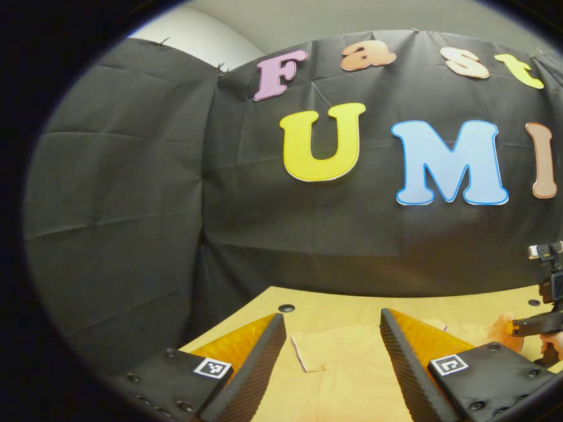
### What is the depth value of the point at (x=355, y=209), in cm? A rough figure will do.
about 69 centimeters

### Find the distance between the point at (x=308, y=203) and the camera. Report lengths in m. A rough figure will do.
about 0.78 meters

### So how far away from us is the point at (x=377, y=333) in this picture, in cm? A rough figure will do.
about 43 centimeters

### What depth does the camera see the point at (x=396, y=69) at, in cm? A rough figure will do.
about 60 centimeters

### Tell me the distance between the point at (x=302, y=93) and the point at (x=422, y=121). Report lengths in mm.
about 578 millimeters

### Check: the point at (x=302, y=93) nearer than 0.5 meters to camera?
no

